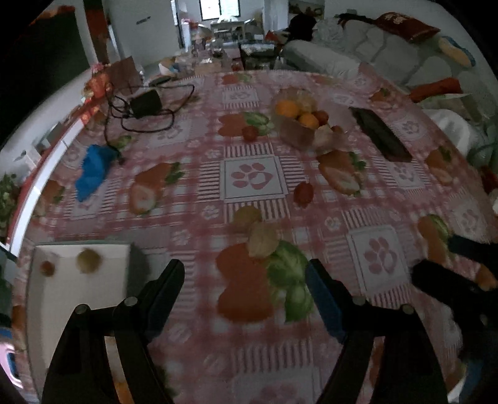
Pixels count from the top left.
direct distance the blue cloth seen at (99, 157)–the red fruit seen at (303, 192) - 304 millimeters
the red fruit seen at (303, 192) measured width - 25 millimeters
